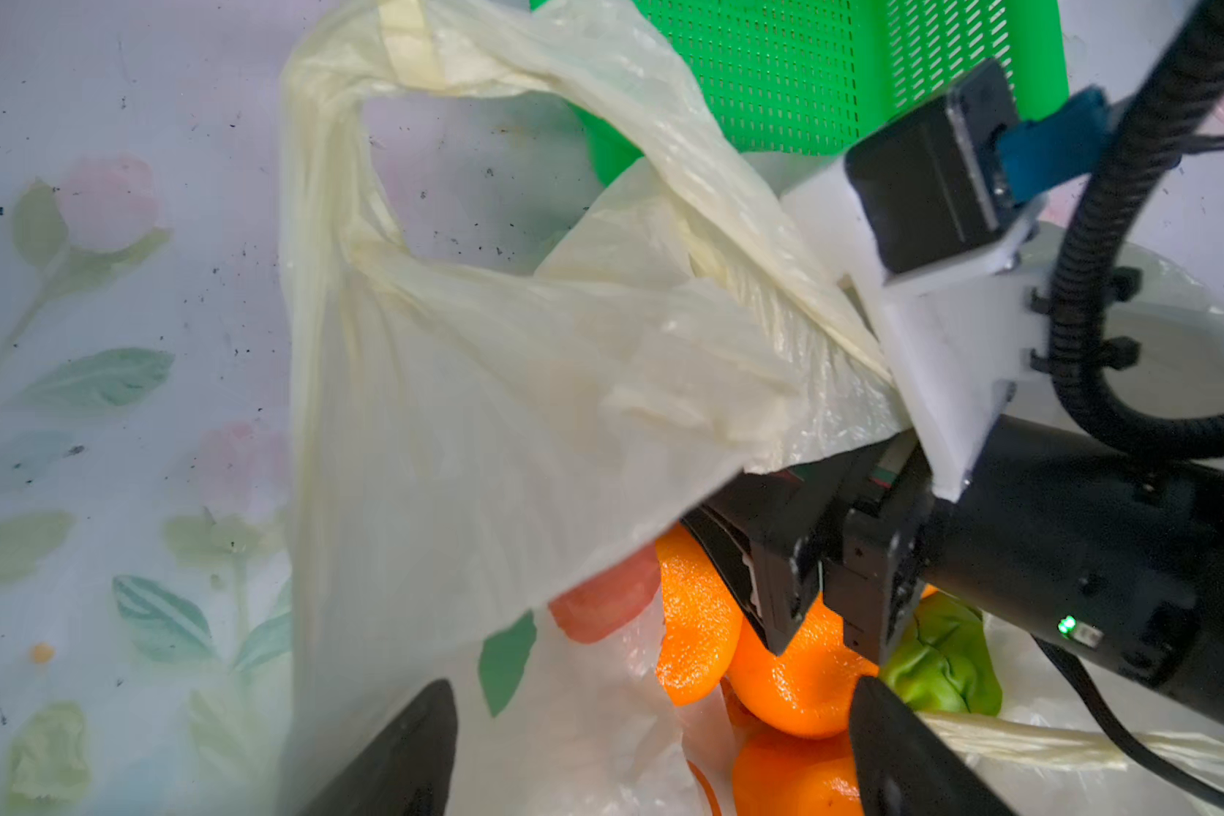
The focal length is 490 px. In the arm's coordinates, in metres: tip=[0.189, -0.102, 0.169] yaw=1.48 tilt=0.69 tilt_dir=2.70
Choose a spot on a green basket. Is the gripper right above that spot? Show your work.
Green basket: at (821, 34)
Where the gripper would land: (556, 581)
Offset right in the image ≈ 0.171 m
Offset up in the image ≈ 0.336 m
Image right, in the arm's axes = (cos(yaw), sin(yaw)) = (cos(1.48), sin(1.48)) = (0.091, 0.996)
Image up, in the arm's axes = (-sin(yaw), cos(yaw)) = (-0.996, 0.091)
Move = offset right × image right + offset up × image up = 0.171 × (0.091, 0.996) + 0.336 × (-0.996, 0.091) = (-0.319, 0.201) m
Target = tip + move = (0.189, -0.102) + (-0.319, 0.201) = (-0.130, 0.099) m
Length of the move = √((-0.319)² + 0.201²) = 0.377 m
Lined up (within 0.02 m)? 0.377 ≥ 0.02, so no
